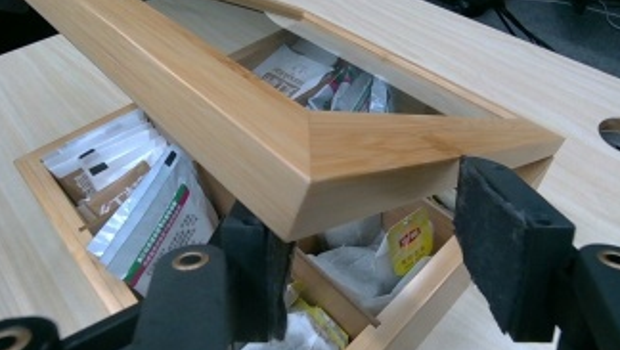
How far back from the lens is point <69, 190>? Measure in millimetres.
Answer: 267 millimetres
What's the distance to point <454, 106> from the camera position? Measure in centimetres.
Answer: 25.9 centimetres
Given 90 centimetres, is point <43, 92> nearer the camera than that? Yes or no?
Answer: Yes
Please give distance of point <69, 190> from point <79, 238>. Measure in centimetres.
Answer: 6.0 centimetres
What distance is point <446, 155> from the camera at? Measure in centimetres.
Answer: 9.8 centimetres
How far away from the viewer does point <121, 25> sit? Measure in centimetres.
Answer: 9.9 centimetres
